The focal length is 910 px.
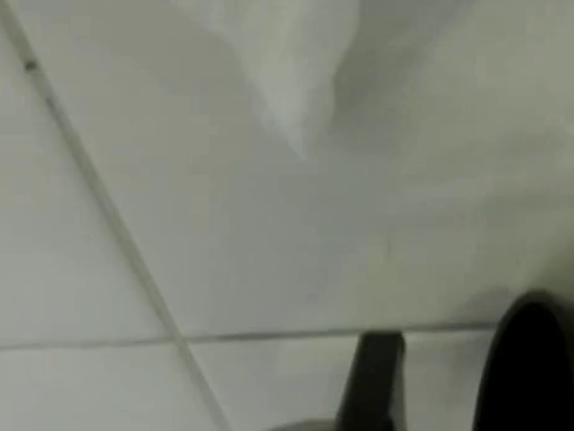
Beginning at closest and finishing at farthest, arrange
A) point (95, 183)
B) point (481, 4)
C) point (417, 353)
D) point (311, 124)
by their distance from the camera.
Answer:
point (481, 4)
point (311, 124)
point (95, 183)
point (417, 353)

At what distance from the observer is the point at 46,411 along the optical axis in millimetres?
269

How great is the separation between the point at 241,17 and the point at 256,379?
12.2cm

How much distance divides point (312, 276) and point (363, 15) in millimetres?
72

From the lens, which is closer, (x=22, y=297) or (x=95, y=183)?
(x=95, y=183)

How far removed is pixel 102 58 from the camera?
0.18m

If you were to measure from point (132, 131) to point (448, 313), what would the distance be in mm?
82

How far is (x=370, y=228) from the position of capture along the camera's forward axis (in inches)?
7.72

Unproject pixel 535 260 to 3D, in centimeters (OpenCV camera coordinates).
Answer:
(5.4, 1.0, 19.5)

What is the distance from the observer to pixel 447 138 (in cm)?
17.4

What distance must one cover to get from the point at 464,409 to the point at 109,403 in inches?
3.82

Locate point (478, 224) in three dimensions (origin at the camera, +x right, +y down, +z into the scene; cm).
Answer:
(4.0, 0.2, 18.9)

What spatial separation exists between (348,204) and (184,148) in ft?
0.11

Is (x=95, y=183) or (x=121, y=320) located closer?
(x=95, y=183)

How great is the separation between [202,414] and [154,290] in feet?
0.17

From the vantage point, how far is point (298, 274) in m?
0.21

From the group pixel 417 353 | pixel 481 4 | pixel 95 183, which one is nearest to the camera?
pixel 481 4

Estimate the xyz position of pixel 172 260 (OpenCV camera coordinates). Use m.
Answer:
(-0.025, 0.010, 0.214)

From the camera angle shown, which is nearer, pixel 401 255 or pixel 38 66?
pixel 38 66

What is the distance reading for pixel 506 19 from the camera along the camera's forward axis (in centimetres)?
15.3

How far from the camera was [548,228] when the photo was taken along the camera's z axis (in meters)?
0.19

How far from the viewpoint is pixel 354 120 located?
176mm

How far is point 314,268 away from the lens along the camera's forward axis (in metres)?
0.21
